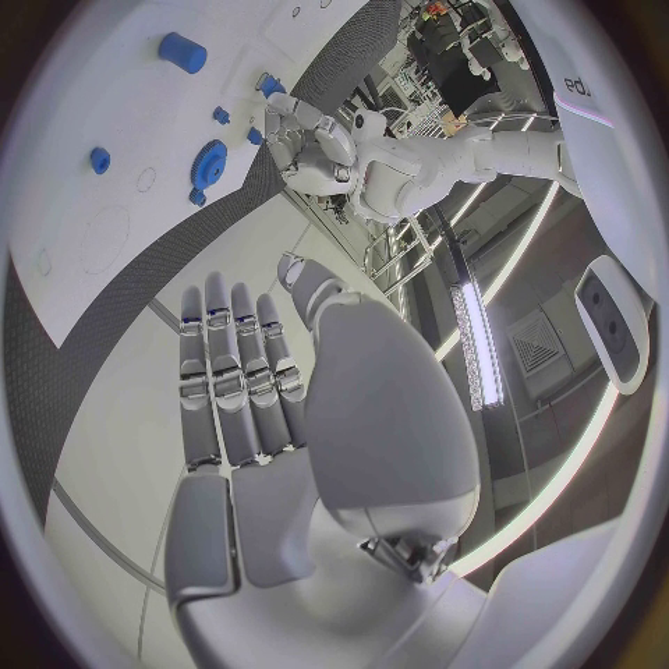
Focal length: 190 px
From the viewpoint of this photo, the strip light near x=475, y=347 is 54.3 centimeters away.
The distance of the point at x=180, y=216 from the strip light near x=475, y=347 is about 83.7 centimeters.
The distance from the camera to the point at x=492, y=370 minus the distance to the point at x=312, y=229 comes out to -88.8 centimeters.
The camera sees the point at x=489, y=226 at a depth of 250.0 centimeters.
